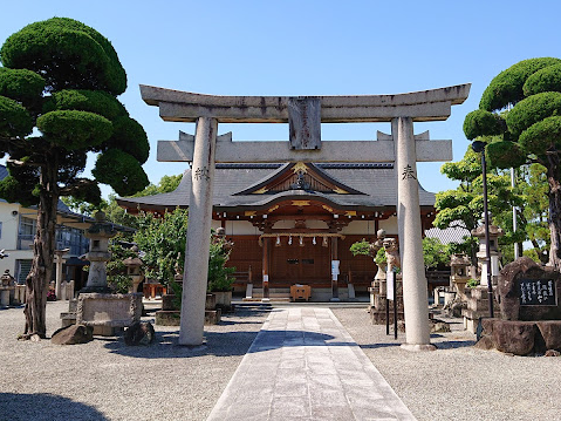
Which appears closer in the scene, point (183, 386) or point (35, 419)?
point (35, 419)

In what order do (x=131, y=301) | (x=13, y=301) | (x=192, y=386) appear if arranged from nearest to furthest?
1. (x=192, y=386)
2. (x=131, y=301)
3. (x=13, y=301)

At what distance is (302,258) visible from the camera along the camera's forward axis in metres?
23.9

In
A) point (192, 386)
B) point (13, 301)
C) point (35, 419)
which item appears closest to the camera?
point (35, 419)

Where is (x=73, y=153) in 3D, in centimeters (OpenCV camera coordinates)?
(-479, -133, 1062)

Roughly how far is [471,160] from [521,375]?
11.7 m

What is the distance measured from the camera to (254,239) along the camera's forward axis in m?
24.3

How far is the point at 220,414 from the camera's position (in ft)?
15.0

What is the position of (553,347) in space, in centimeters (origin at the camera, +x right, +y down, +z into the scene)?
(465, 234, 737)

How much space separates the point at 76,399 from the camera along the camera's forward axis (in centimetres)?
532

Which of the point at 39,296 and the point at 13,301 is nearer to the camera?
the point at 39,296

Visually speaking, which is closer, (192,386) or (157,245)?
(192,386)

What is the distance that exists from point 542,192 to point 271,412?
79.8ft

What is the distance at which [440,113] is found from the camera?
8.71 m

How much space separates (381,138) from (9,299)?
66.7ft

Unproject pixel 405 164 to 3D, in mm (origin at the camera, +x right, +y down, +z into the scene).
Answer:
(2448, -891, 8581)

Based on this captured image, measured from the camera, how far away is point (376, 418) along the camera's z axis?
4.38 m

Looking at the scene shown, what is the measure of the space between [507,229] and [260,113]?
743 inches

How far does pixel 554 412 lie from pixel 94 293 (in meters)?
8.59

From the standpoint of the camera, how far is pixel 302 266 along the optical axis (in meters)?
23.8

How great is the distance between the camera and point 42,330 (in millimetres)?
9649

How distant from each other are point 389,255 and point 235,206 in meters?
11.8

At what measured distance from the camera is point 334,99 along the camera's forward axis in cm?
900
